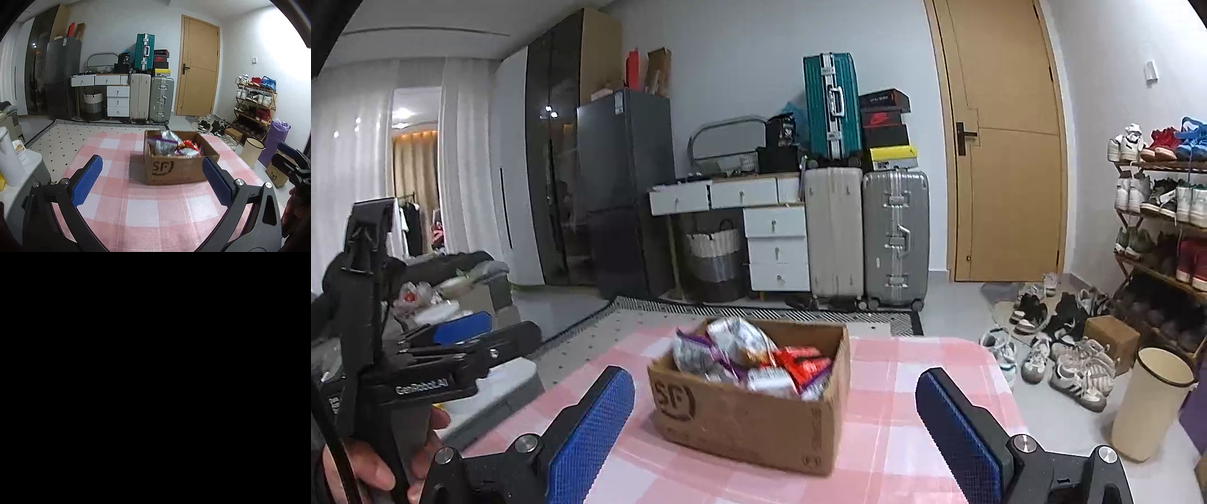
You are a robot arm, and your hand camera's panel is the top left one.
Question: What's the camera depth reading for the pink checked tablecloth at 140,209? No need to be exact. Write numbers in words.
Answer: Thirty centimetres.

Question: Is the spot at pixel 249,78 nearer to the camera than the door at 198,68, or the other way round?
Answer: The spot at pixel 249,78.

Question: Estimate the distance from the camera to the brown cardboard box at 175,170. No need to be exact. Write numbers in words.
Answer: Thirty-eight centimetres.

Question: Find the distance between the spot at pixel 188,217 and the camera. No need to be exact. Write numbers in words.
Answer: Twenty-seven centimetres.

Question: Where along the depth axis is the spot at pixel 153,199, counting from the camera? No need to be exact. Write numbers in words.
Answer: Thirty-four centimetres.

Question: How far does the spot at pixel 185,178 lie from the point of view of this shot? No need to be exact. Write numbers in words.
Answer: Forty centimetres.

Question: What's the depth to the spot at pixel 201,56? No need to be exact. Write numbers in words.
Answer: Two hundred sixty-six centimetres.

Question: Is the camera more than 21 centimetres away from the spot at pixel 157,153?
Answer: Yes.

